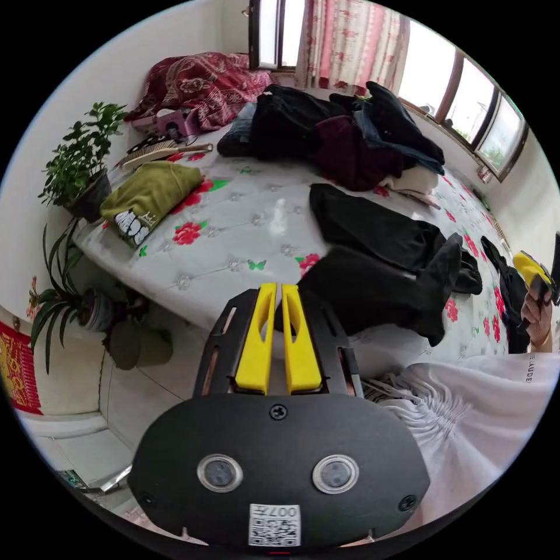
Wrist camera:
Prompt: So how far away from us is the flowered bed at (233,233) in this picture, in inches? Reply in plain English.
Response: Measured from the camera, the flowered bed at (233,233) is 17.1 in away.

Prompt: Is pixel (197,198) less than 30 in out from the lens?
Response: Yep

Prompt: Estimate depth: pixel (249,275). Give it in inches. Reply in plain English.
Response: The camera sees pixel (249,275) at a depth of 15.1 in.

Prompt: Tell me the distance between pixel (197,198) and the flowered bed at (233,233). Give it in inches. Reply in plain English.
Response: Straight-line distance, pixel (197,198) to the flowered bed at (233,233): 9.3 in.

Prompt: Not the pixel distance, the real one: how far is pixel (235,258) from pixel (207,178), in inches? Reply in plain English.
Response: From pixel (235,258) to pixel (207,178) it is 16.5 in.

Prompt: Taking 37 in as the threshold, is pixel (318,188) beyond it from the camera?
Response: Nope

